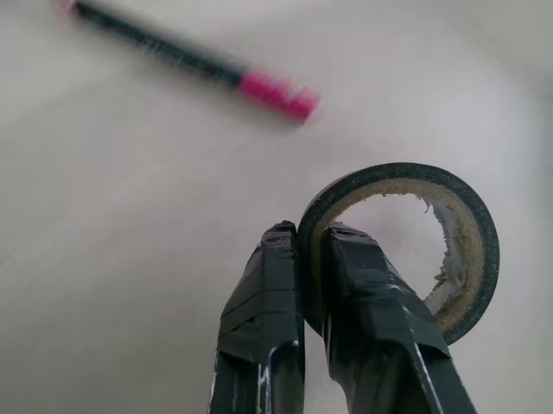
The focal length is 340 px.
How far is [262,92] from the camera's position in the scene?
5.79 inches

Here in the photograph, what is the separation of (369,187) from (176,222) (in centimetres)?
6.9

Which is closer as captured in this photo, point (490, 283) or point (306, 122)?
point (490, 283)

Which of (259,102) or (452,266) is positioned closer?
(452,266)

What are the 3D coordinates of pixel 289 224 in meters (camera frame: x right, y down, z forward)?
(0.004, 0.004, 0.088)

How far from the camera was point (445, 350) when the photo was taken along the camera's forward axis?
2.27 inches

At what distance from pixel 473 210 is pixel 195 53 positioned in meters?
0.13

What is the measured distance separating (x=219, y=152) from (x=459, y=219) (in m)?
0.09

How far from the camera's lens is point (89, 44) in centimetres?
14.6

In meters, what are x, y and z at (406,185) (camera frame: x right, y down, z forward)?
(0.032, -0.006, 0.080)

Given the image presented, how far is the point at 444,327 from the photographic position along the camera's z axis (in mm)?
81

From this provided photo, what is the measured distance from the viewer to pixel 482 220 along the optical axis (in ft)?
0.26

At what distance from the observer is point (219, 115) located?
14.3 centimetres

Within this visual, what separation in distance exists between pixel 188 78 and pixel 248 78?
26 millimetres

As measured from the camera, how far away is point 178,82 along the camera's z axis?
145 mm

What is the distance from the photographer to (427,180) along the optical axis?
0.08 meters

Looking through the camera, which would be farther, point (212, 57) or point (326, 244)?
point (212, 57)

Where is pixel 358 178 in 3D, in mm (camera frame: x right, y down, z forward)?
(20, -7, 79)

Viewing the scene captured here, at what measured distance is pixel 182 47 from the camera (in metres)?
0.15

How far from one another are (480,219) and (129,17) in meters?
0.16
